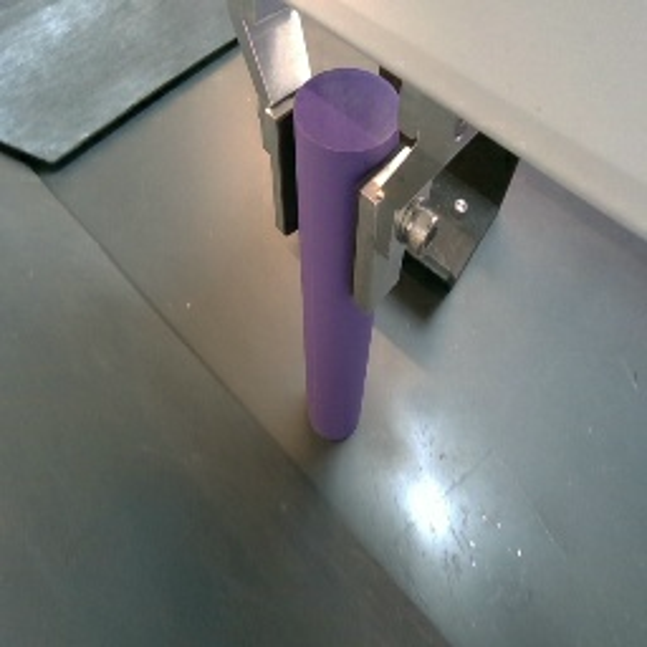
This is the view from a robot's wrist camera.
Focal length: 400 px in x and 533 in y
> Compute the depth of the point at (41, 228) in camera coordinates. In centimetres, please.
25.2 centimetres.
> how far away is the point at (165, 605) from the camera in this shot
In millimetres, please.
126 millimetres.
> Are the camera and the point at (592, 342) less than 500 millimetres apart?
Yep.
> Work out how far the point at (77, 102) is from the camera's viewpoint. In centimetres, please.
32.6 centimetres.
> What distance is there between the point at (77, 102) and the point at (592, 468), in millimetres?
424 millimetres.
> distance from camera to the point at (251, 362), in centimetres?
25.1 centimetres.
